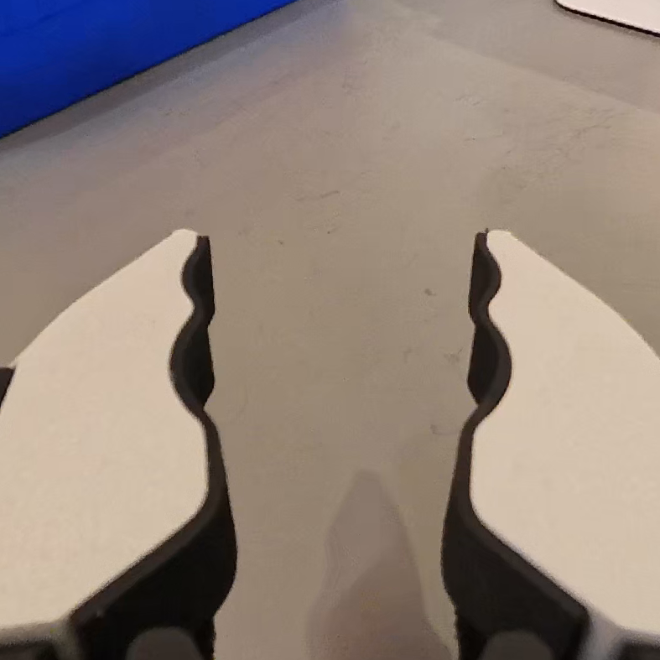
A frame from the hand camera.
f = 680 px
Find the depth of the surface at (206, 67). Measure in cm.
approx. 39.9 cm

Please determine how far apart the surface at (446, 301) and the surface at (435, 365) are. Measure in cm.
approx. 3.0 cm

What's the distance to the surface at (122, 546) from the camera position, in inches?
approx. 2.8 in

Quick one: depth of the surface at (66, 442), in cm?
approx. 8.1 cm

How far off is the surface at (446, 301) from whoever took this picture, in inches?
approx. 9.6 in

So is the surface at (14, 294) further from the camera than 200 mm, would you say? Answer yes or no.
yes

